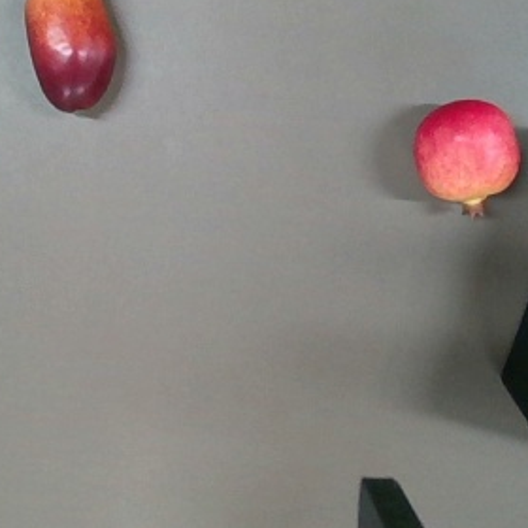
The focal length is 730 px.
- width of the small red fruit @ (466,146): 0.08 meters.
